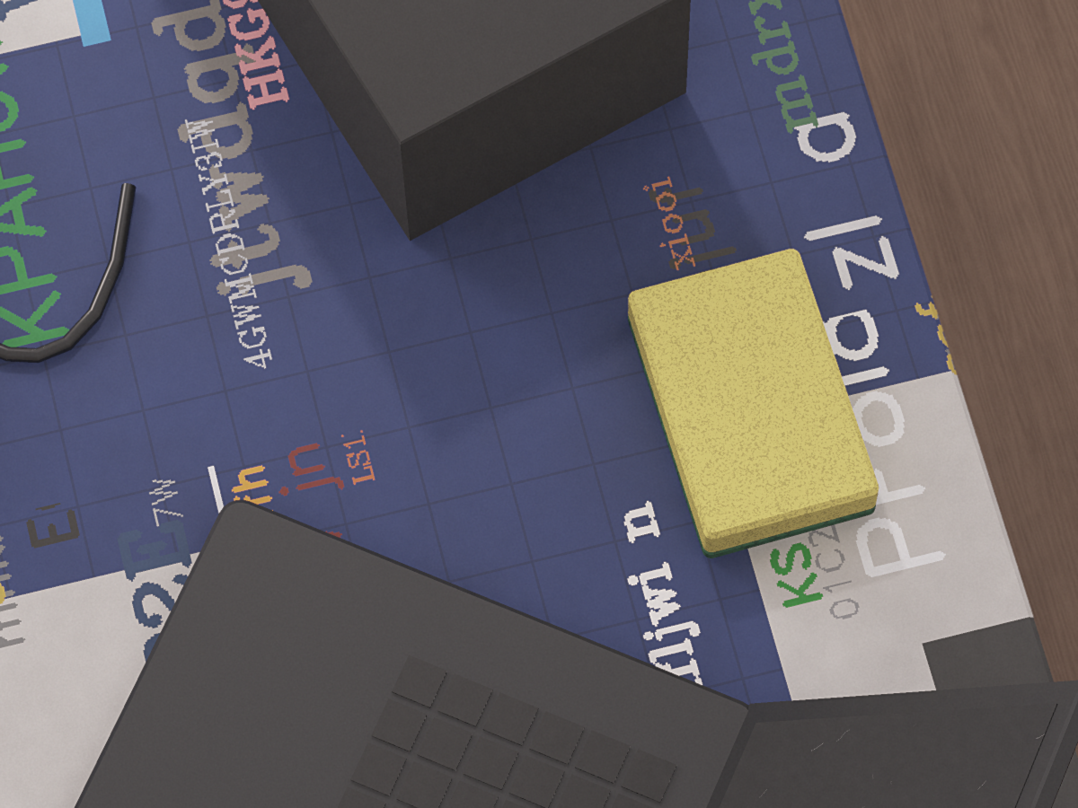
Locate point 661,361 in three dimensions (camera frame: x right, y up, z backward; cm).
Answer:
(4.8, 1.7, -162.5)

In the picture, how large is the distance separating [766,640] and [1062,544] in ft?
2.76

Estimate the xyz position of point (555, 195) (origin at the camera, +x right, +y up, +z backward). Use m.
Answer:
(0.007, 0.084, -1.679)

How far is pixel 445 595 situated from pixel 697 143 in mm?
222

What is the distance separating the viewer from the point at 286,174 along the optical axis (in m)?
1.68

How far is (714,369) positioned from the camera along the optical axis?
162.4 cm

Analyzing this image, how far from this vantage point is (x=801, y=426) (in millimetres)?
1614

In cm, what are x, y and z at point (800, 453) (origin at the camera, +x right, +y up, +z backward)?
(10.1, -1.9, -161.0)

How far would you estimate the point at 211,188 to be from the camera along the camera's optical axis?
1682 mm

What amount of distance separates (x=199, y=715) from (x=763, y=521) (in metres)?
0.23

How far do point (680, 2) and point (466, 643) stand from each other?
10.30 inches

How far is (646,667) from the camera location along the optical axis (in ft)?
5.22

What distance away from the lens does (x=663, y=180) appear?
1.68 meters

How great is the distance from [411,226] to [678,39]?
130 mm

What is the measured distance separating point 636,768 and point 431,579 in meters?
0.11

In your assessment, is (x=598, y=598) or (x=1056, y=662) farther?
(x=1056, y=662)

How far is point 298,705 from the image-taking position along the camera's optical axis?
5.209 feet

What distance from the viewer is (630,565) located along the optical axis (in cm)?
162.0

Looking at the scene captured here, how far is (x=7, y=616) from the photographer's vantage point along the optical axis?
63.59 inches

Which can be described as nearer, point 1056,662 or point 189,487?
point 189,487
